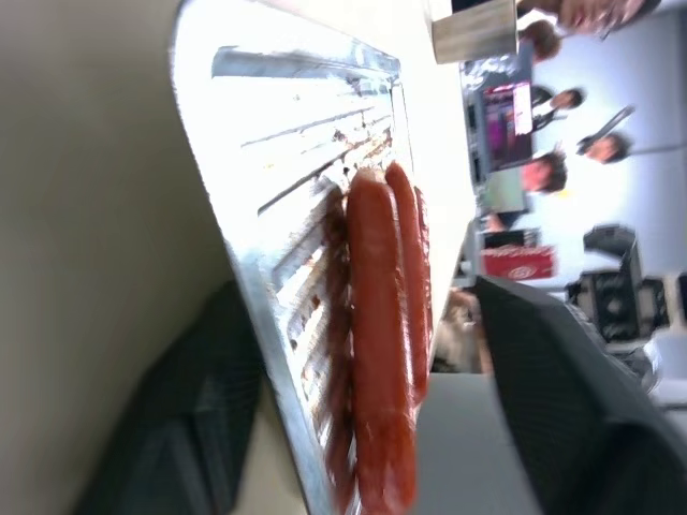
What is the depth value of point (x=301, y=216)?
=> Maybe 10.6 cm.
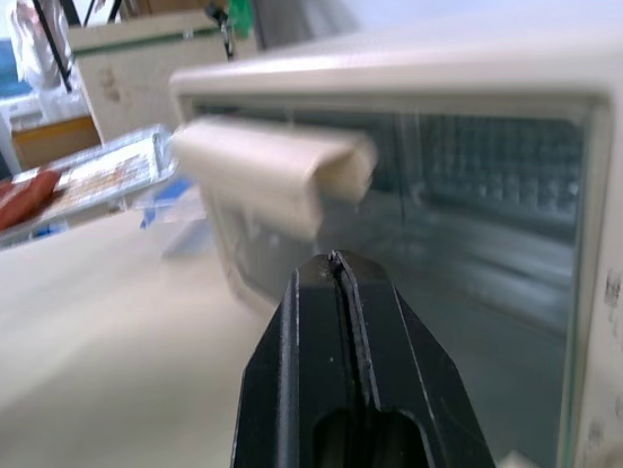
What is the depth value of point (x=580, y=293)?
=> Maybe 13.6 cm.
